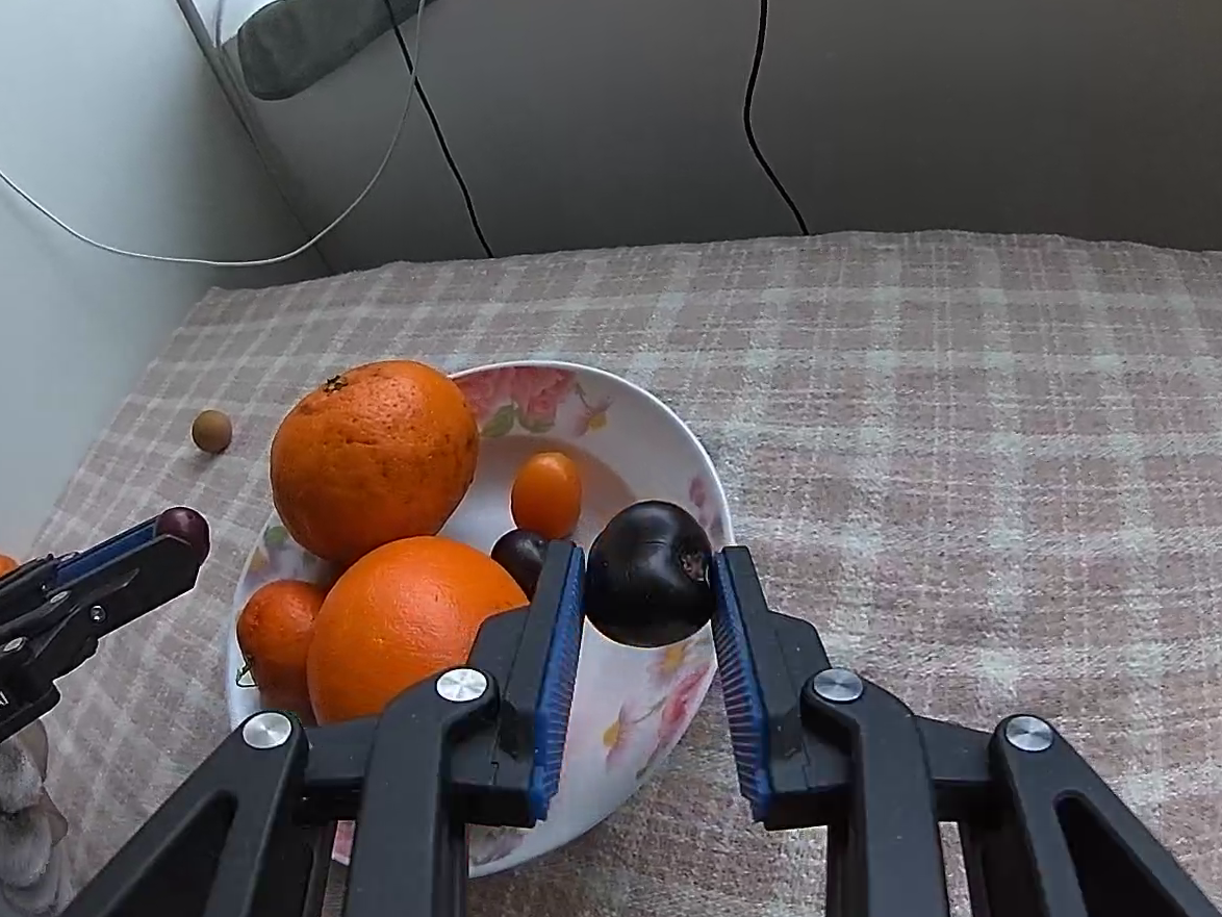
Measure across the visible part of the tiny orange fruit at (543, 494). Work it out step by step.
Actual size ≈ 2.3 cm
Opposite edges: (511, 494), (581, 494)
Size in pixels = 581 − 511 = 70 px
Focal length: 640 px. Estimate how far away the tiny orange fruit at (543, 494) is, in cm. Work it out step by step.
Depth = focal length × actual size / size in pixels = 640 × 2.3 / 70 = 21.0 cm
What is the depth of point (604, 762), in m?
0.14
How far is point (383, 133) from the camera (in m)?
0.46
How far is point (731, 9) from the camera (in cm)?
31.8
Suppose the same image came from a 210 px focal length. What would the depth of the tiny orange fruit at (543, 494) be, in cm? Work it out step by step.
Depth = focal length × actual size / size in pixels = 210 × 2.3 / 70 = 6.9 cm
